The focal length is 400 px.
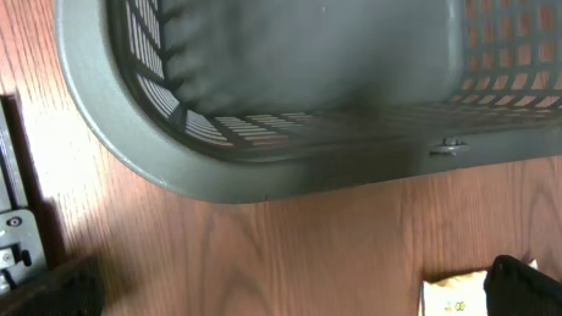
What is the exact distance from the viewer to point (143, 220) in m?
0.43

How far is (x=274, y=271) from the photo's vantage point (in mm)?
474

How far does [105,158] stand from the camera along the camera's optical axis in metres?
0.41

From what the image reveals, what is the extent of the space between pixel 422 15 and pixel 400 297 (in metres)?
0.36

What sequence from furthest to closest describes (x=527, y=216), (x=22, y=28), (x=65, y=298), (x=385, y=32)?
(x=527, y=216), (x=385, y=32), (x=22, y=28), (x=65, y=298)

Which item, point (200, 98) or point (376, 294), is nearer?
point (200, 98)

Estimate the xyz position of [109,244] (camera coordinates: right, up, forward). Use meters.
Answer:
(-0.178, -0.090, 0.421)

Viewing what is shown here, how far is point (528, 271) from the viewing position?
8.2 cm

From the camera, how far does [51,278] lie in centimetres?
8.1

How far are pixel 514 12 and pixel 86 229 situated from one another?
1.667 feet

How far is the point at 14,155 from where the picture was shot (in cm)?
37.5

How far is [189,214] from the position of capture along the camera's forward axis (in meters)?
0.44

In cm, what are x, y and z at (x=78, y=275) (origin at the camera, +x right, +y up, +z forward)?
(-4.4, -2.5, 8.8)

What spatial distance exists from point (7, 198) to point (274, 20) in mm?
310

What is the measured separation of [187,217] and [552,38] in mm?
420

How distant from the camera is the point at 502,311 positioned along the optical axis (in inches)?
3.53

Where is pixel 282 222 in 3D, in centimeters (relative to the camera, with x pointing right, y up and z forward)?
(0.3, -7.6, 47.3)

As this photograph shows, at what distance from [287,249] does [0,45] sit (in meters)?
0.36

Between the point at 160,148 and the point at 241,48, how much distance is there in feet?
0.87

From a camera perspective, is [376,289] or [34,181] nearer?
[34,181]

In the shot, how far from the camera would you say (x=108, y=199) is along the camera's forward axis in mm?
417

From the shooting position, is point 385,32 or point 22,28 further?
point 385,32

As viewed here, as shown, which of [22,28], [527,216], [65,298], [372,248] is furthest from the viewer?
[527,216]
